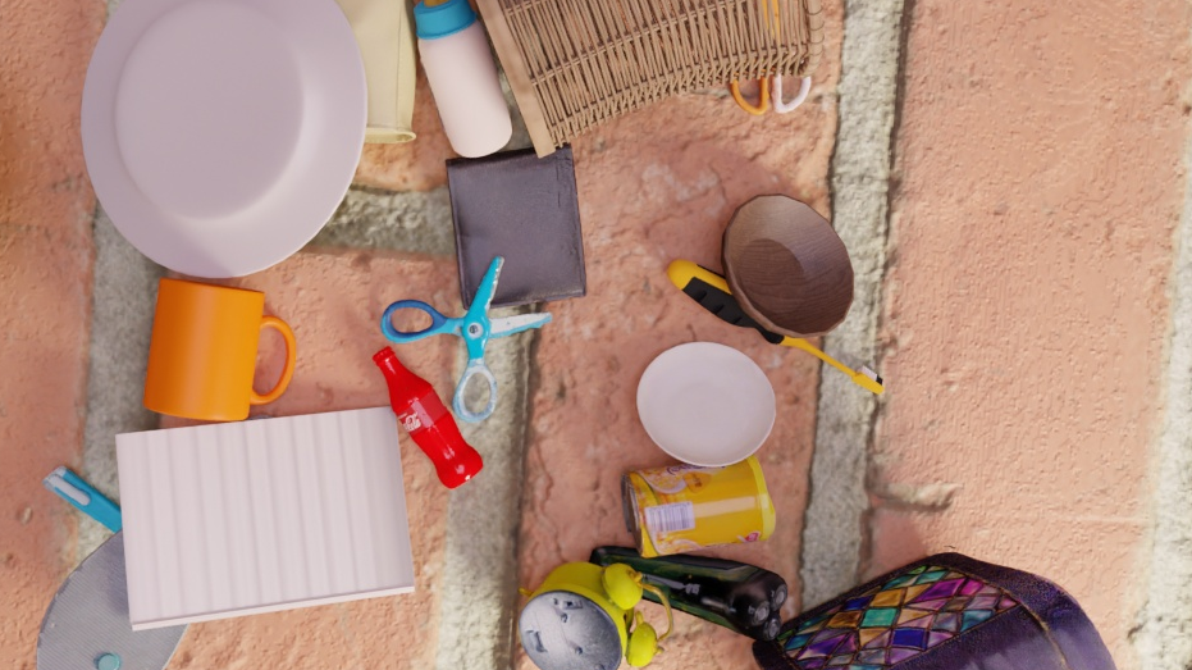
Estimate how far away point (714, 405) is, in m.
0.89
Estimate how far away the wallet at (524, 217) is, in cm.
90.5
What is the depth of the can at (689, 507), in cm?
89.6
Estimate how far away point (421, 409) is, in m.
0.89
